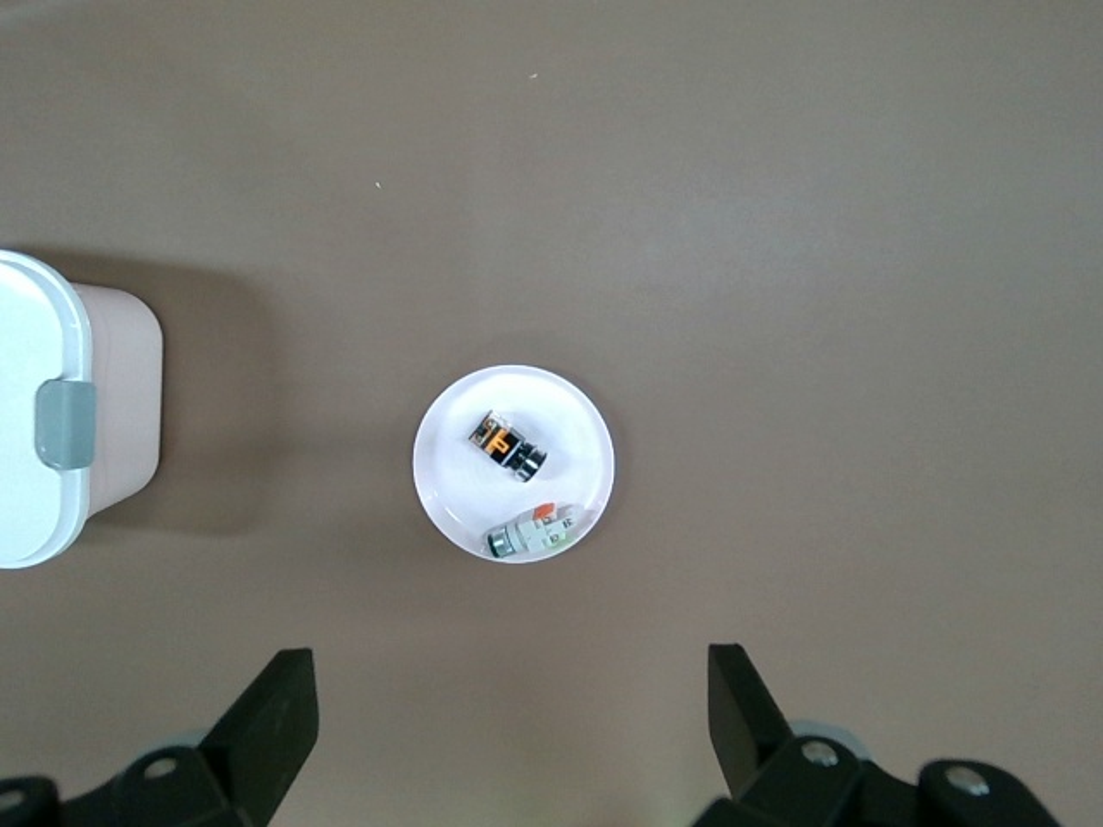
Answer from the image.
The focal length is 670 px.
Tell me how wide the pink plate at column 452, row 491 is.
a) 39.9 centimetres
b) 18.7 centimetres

b)

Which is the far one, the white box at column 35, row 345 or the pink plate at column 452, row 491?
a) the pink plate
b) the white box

a)

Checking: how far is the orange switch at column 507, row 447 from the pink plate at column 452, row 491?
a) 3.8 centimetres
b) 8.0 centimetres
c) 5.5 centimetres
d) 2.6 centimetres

b)

